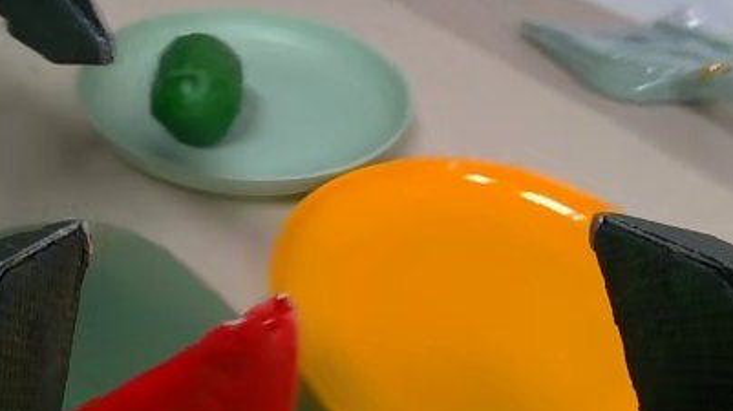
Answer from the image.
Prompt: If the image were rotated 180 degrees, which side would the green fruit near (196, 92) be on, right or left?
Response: Right

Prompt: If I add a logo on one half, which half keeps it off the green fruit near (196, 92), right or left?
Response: Right

